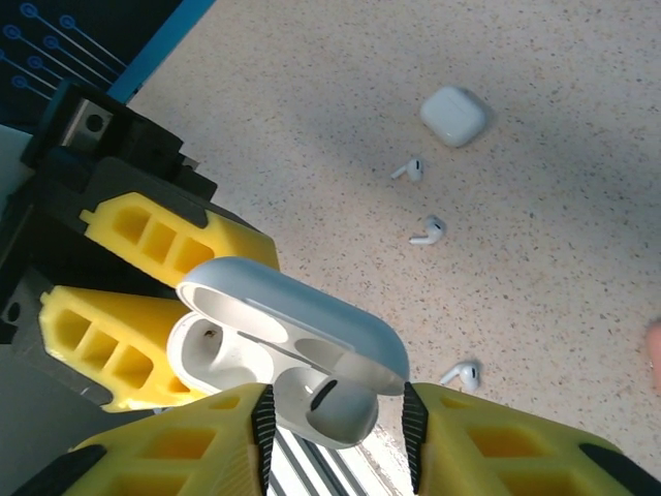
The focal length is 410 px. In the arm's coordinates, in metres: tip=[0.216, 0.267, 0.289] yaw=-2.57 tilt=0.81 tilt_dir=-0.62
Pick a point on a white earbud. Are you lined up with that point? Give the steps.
White earbud: pixel (336, 405)
Going straight down, the gripper lands at: (353, 398)
Gap right in the picture ≈ -0.006 m
Gap up in the picture ≈ -0.001 m
Picture right, in the arm's axes = (cos(yaw), sin(yaw)) = (cos(-2.57), sin(-2.57)) = (-0.841, -0.541)
Picture up, in the arm's axes = (-sin(yaw), cos(yaw)) = (0.541, -0.841)
Move = gap right × picture right + gap up × picture up = -0.006 × (-0.841, -0.541) + (-0.001) × (0.541, -0.841) = (0.005, 0.004) m
Target = tip + move = (0.216, 0.267) + (0.005, 0.004) = (0.221, 0.271) m
Distance to move = √(0.005² + 0.004²) = 0.006 m
Lined up (within 0.02 m)? 0.006 < 0.02, so yes
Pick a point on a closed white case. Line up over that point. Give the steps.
Closed white case: pixel (453, 116)
Going straight down, the gripper lands at: (353, 398)
Gap right in the picture ≈ 0.020 m
Gap up in the picture ≈ 0.232 m
Picture right, in the arm's axes = (cos(yaw), sin(yaw)) = (cos(-2.57), sin(-2.57)) = (-0.841, -0.541)
Picture up, in the arm's axes = (-sin(yaw), cos(yaw)) = (0.541, -0.841)
Move = gap right × picture right + gap up × picture up = 0.020 × (-0.841, -0.541) + 0.232 × (0.541, -0.841) = (0.109, -0.206) m
Target = tip + move = (0.216, 0.267) + (0.109, -0.206) = (0.325, 0.061) m
Distance to move = √(0.109² + (-0.206)²) = 0.233 m
Lined up before moving (within 0.02 m)? 0.233 ≥ 0.02, so no
